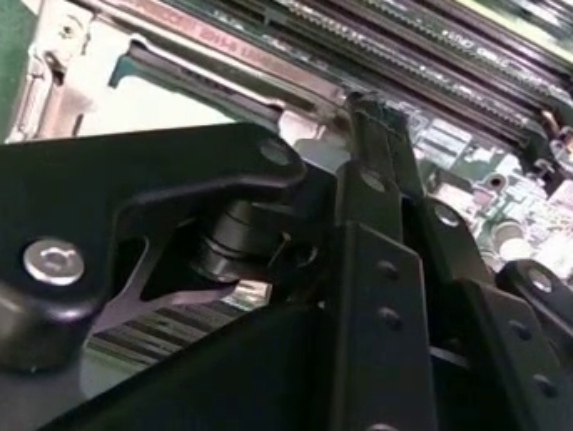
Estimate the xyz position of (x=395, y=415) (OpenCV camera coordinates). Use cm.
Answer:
(1.2, 2.1, 7.1)

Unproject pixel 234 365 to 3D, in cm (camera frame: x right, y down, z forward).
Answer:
(-0.6, 1.7, 7.8)

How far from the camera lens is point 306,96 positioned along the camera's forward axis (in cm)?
16.1

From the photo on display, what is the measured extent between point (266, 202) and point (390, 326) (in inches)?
1.43

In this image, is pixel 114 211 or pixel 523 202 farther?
pixel 523 202

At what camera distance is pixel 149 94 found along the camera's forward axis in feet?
0.52

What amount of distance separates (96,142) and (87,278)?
0.094 ft

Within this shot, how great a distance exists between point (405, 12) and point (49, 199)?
0.10 m

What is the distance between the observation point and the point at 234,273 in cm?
11.3

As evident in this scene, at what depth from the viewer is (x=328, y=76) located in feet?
0.52

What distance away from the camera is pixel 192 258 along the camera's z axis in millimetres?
113

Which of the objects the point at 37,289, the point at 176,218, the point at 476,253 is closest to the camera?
the point at 37,289

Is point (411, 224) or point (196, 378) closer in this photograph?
point (196, 378)

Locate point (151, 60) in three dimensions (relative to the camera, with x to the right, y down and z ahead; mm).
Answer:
(-32, -37, 158)

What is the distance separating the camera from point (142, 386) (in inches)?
2.79

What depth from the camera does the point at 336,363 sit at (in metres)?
0.08

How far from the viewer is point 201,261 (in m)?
0.11

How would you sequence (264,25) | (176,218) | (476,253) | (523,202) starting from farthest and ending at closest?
(523,202) → (264,25) → (476,253) → (176,218)

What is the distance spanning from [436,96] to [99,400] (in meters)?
0.12

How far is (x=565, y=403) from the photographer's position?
84 millimetres

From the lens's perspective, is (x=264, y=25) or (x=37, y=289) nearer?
(x=37, y=289)

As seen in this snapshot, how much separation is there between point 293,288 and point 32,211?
0.04m

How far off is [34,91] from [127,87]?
2.5 centimetres
